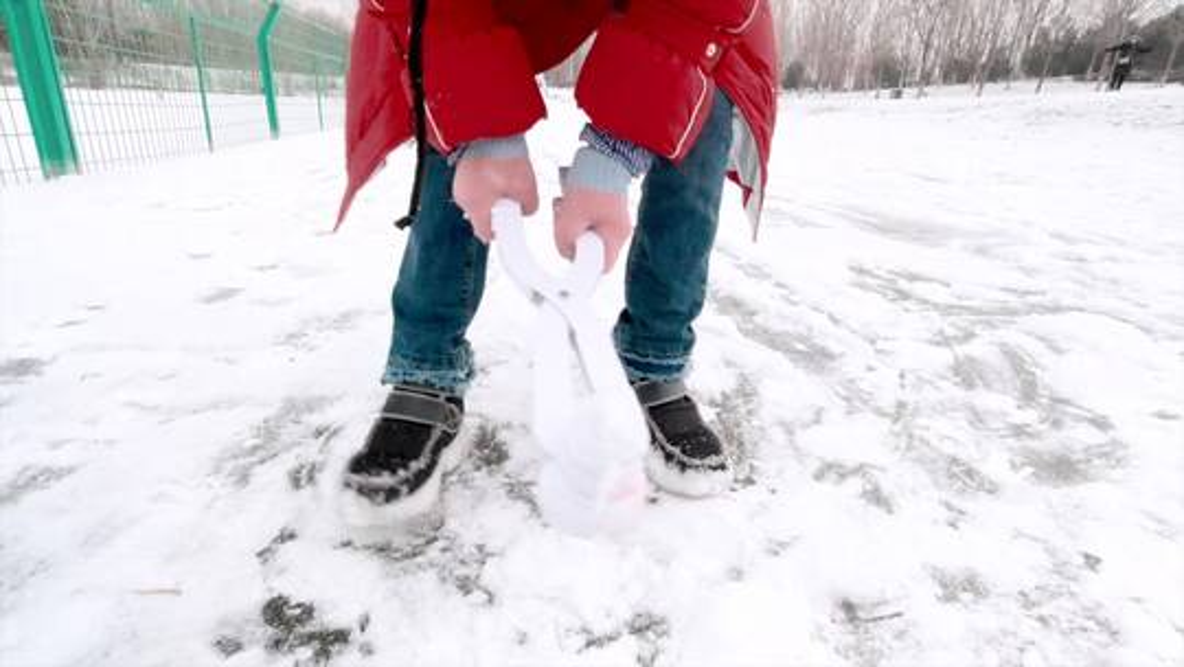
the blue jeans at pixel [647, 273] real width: 42.9cm
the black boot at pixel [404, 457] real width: 10.9cm
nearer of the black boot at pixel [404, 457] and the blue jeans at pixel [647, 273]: the black boot
